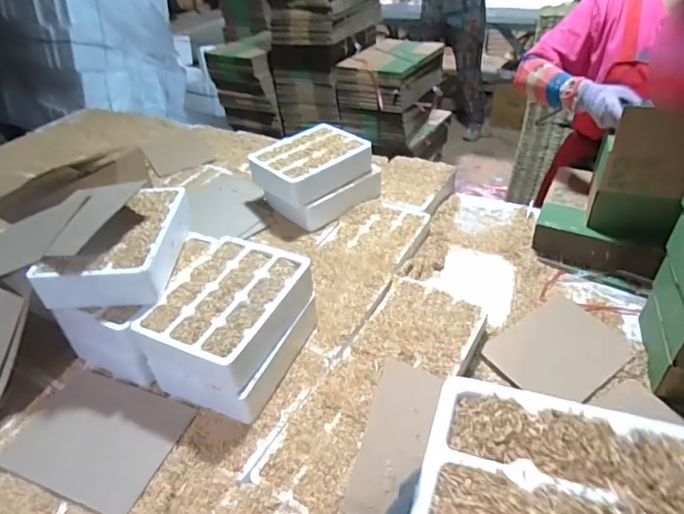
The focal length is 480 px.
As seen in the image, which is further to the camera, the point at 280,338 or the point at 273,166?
the point at 273,166

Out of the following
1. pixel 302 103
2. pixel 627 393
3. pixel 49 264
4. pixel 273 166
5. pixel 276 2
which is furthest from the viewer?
pixel 302 103

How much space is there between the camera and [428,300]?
0.899 meters

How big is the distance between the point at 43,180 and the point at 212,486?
0.673 m

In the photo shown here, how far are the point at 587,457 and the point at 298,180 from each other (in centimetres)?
78.9

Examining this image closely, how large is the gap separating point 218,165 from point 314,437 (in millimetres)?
913

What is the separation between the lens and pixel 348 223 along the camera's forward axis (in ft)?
3.651

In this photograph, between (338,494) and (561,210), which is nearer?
(338,494)

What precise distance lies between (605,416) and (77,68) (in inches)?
90.74

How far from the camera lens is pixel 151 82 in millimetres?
2197

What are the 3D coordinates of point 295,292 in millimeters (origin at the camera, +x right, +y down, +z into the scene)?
(-74, 57, 765)

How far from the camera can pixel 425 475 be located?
1.047 ft

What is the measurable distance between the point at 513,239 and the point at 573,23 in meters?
0.506

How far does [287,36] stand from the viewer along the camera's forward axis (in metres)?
1.762

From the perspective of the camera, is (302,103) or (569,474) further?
(302,103)

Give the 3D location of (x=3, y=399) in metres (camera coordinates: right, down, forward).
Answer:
(-0.535, 0.225, 0.754)

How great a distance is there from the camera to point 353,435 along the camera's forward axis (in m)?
0.700

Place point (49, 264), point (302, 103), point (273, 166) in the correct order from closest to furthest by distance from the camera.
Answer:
point (49, 264) → point (273, 166) → point (302, 103)

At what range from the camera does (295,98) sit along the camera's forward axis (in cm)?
192.5

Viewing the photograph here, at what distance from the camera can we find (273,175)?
40.79 inches

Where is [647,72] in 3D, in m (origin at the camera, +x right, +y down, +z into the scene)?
(0.648, -0.391, 1.013)

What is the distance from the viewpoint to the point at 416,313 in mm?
877

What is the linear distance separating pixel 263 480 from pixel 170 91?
2.074m
